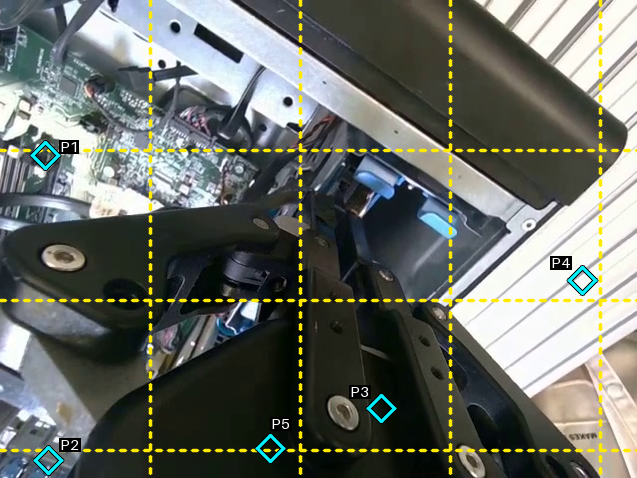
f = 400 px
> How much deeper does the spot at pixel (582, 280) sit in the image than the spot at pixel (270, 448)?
11.5 inches.
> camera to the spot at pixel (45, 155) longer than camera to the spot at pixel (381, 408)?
Yes.
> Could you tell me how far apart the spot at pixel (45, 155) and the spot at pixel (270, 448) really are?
Approximately 13.0 inches.
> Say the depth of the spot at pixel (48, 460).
I'd say 13.1 inches.
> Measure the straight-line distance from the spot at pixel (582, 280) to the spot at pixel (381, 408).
Estimated: 14.0 inches.
